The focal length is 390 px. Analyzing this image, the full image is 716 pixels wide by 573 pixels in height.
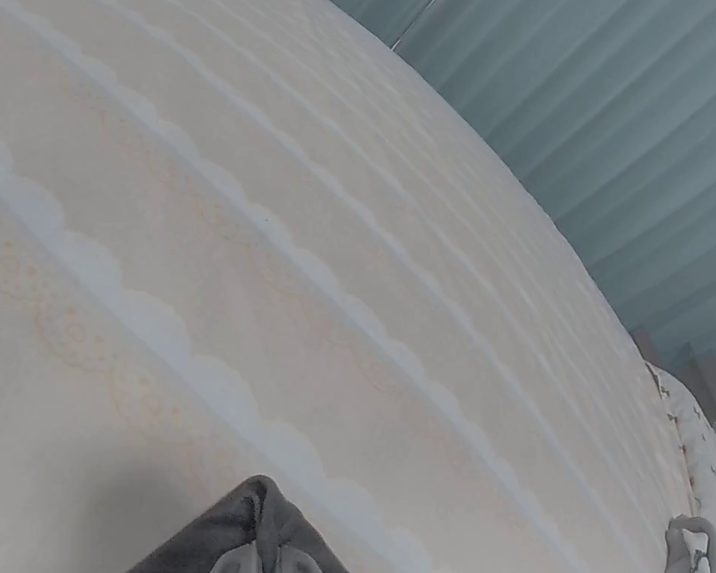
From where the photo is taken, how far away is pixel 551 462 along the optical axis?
23.5 centimetres

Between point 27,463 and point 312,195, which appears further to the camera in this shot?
point 312,195

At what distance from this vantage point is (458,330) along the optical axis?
231 millimetres

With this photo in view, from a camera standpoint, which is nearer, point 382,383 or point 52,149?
point 52,149

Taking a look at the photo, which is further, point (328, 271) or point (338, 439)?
point (328, 271)

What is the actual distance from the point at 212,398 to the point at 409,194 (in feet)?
0.806

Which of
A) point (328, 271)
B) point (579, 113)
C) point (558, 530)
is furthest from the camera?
point (579, 113)

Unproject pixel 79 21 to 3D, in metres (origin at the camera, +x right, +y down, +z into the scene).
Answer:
(-0.146, -0.162, 0.166)

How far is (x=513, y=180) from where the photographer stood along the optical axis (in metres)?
0.897

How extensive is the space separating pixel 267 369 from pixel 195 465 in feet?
0.134

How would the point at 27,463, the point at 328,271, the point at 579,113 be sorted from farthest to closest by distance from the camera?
the point at 579,113 > the point at 328,271 > the point at 27,463

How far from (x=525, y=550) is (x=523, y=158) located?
1.337 metres

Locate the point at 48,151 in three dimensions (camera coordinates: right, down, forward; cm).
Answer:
(-10.5, -5.3, 10.7)

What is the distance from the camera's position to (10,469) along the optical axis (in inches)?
2.13

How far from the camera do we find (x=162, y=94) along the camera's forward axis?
0.172 metres

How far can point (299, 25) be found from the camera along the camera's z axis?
468 mm

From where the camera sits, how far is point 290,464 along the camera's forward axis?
0.105 meters

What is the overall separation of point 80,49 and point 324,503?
234 millimetres

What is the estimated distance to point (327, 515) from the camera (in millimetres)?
103

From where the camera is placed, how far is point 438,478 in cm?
14.8

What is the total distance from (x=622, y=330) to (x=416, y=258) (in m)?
0.999

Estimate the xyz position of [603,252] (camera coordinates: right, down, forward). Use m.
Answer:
(0.873, -0.143, 1.324)
